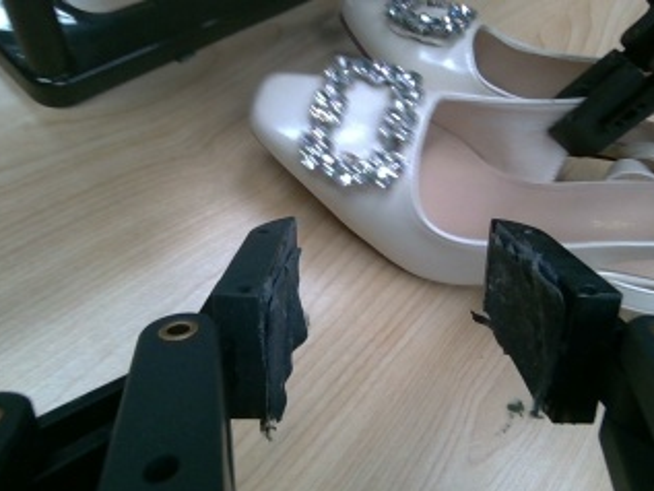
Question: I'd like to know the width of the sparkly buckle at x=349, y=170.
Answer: 4.3 cm

